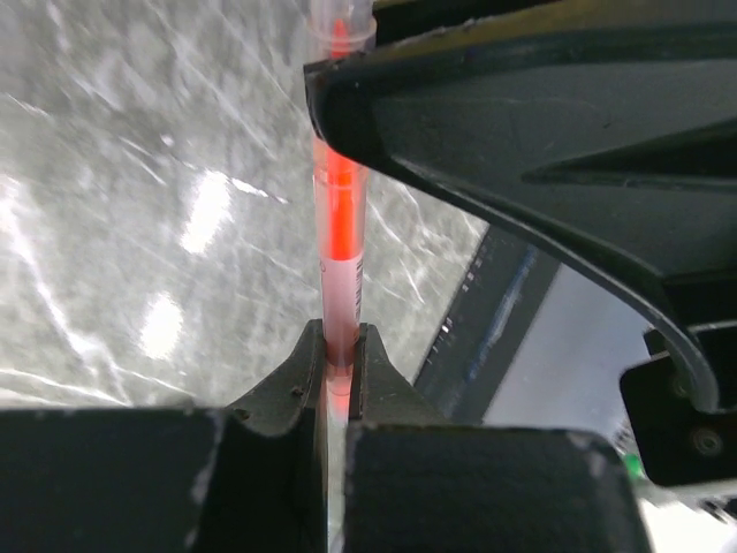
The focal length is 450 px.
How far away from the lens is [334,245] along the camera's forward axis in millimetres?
94

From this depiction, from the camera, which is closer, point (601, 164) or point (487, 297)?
point (601, 164)

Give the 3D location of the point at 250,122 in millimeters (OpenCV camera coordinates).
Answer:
(-65, -87, 250)

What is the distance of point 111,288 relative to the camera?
0.244 m

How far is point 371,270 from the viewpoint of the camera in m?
0.335

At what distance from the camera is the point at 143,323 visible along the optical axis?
10.24 inches

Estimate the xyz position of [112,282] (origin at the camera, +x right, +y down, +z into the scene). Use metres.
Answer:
(-0.138, 0.002, 0.243)

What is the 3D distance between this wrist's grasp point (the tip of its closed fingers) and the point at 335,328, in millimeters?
32

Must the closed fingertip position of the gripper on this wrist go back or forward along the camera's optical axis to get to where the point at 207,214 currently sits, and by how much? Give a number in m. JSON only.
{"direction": "forward", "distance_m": 0.107}

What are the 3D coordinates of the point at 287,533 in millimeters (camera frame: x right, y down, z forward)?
(-11, 36, 63)

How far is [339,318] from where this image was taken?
0.116m

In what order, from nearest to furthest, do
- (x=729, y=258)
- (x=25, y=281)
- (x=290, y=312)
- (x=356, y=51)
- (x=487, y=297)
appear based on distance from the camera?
(x=356, y=51)
(x=729, y=258)
(x=25, y=281)
(x=290, y=312)
(x=487, y=297)

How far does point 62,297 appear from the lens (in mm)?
233

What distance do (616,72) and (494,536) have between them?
0.178ft

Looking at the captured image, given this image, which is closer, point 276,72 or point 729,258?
point 729,258

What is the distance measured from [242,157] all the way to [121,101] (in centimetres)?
6.4

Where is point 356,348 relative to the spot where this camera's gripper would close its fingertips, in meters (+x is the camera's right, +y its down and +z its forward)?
(0.003, 0.000, -0.031)

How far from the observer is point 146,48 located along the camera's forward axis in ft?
0.695

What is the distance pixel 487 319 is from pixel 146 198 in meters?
0.310

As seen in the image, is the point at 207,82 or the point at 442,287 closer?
the point at 207,82

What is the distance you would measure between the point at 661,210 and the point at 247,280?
0.246 m

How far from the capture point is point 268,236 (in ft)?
0.924

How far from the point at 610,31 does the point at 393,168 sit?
33mm

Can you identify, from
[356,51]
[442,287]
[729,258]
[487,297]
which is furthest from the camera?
[487,297]

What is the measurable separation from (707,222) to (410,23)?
59 millimetres

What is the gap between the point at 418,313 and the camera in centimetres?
37.9

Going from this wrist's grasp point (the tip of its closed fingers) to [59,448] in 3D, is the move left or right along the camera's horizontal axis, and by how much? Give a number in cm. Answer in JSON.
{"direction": "left", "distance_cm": 1.6}
